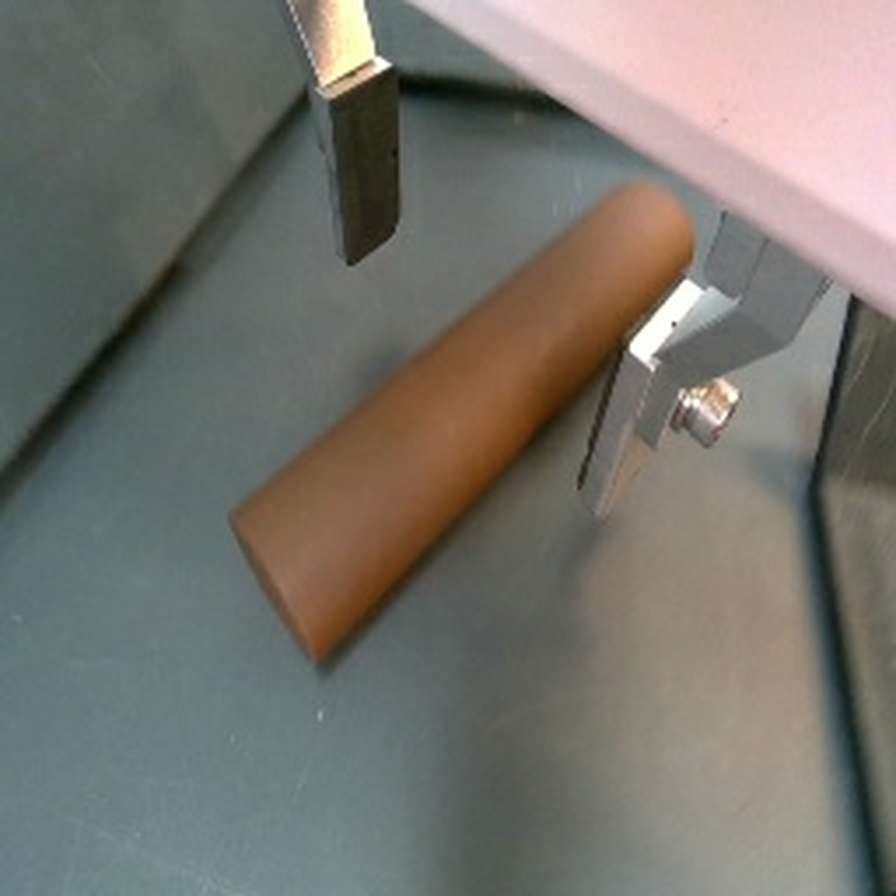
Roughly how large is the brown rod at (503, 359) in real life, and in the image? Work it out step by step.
Actual size ≈ 14.8 cm
Opposite edges: (270, 593), (666, 197)
Apparent size = sqrt((666 - 270)^2 + (593 - 197)^2) = 560 px
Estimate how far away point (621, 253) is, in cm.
16.2
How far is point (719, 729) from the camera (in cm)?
11.4
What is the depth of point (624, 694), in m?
0.118
